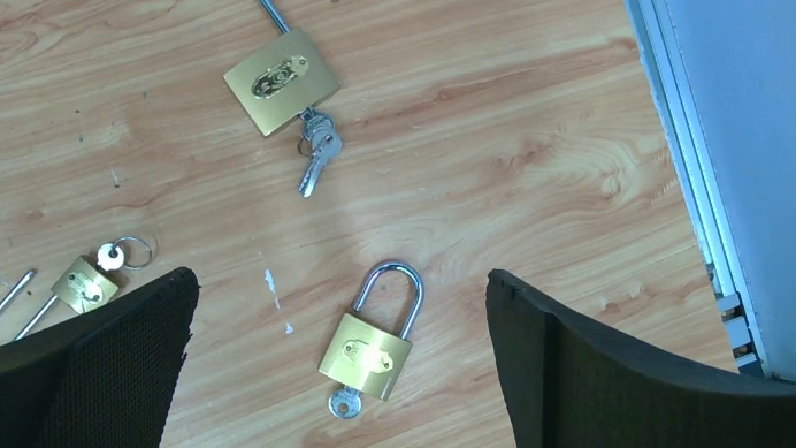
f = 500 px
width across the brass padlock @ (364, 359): 4.6 centimeters
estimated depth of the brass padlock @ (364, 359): 30.0 centimeters
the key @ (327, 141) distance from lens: 30.8 centimeters
